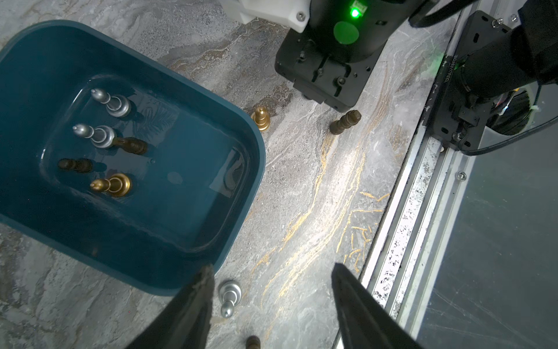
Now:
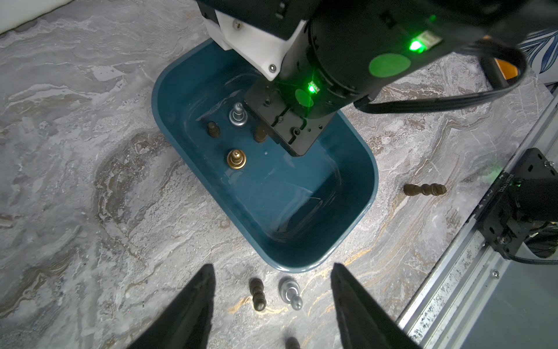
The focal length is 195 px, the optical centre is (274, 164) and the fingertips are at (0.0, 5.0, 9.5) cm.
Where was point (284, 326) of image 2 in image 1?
[238, 329]
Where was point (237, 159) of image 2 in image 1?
[115, 186]
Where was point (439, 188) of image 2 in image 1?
[352, 115]
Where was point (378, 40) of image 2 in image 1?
out of view
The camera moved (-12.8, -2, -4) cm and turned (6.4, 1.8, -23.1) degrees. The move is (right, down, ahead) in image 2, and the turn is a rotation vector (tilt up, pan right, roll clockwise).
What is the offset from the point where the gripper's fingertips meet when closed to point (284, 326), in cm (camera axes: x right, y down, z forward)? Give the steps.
In image 1: (238, 329)
Lens distortion: small
With the camera's turn undone = (238, 329) rotated by (-6.4, -1.8, 23.1) degrees = (154, 339)
Shift in x = 154 - 284 = -130 px
Pixels from centre = 154 - 274 = -120 px
Depth = (focal length * move right - pixels from centre * move ahead) / shift = (195 * (-12.8) - (-120) * (-4)) / (-130) = (-2496 - 480) / (-130) = -2976 / (-130) = 22.9 cm
Right of the camera: about 1.2 cm
Down from the camera: about 17.8 cm
Offset = (right, down, depth) - fingertips = (1.2, 17.8, 22.9) - (0.0, 5.0, 9.5) = (1.2, 12.8, 13.4) cm
Between the fingers? no
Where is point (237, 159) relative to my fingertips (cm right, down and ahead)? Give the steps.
In image 1: (115, 186)
Lens distortion: small
With the camera's turn undone = (115, 186) rotated by (-6.4, -1.8, 23.1) degrees = (104, 141)
Shift in x = 104 - 237 = -133 px
Pixels from centre = 104 - 274 = -170 px
Depth = (focal length * move right - pixels from centre * move ahead) / shift = (195 * (-12.8) - (-170) * (-4)) / (-133) = (-2496 - 680) / (-133) = -3176 / (-133) = 23.9 cm
Right of the camera = (x - centre x) * depth / focal length = (237 - 274) * 23.9 / 195 = -4.5 cm
Down from the camera = (y - centre y) * depth / focal length = (159 - 164) * 23.9 / 195 = -0.6 cm
Offset = (right, down, depth) - fingertips = (-4.5, -0.6, 23.9) - (0.0, 5.0, 9.5) = (-4.5, -5.6, 14.4) cm
Between the fingers? no
